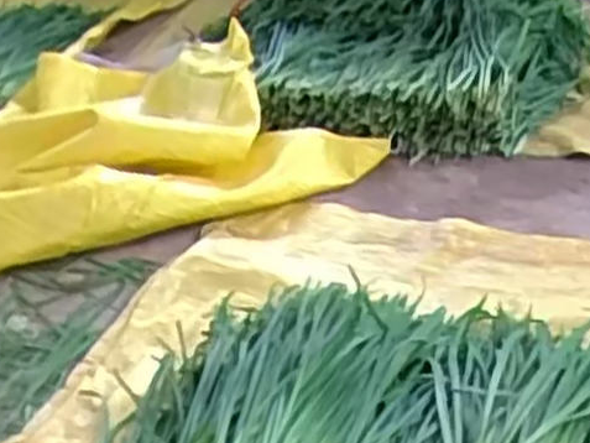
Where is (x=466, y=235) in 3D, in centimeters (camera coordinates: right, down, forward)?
(21.6, 1.8, 120.3)

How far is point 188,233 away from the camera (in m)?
1.253

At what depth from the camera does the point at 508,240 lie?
1.189 metres

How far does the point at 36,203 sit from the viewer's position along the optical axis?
1.202m

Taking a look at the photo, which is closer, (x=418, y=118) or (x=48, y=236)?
(x=48, y=236)

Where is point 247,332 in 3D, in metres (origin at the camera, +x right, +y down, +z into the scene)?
(-0.049, 0.117, 1.042)

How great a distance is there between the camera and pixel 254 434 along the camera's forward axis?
32.38 inches

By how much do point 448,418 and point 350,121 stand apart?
2.197 ft

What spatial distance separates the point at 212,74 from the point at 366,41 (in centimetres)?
24.1

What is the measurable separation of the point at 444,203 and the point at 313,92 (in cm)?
28.2

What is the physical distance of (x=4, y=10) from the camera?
1858mm

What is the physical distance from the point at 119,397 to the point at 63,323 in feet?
0.567

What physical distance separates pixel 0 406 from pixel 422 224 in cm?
54.1

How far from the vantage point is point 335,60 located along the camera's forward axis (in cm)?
146.1

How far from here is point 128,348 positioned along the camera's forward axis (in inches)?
43.21

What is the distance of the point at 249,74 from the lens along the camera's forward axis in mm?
1429

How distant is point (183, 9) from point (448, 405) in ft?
4.052

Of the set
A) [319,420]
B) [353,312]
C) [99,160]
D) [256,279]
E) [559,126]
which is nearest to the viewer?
[319,420]

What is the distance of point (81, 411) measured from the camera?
1026 mm

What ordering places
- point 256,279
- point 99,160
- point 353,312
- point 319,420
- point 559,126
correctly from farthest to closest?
point 559,126
point 99,160
point 256,279
point 353,312
point 319,420

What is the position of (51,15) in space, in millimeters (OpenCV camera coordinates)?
(-432, -368, 1766)

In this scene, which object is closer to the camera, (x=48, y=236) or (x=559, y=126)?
(x=48, y=236)

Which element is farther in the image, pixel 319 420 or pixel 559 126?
pixel 559 126
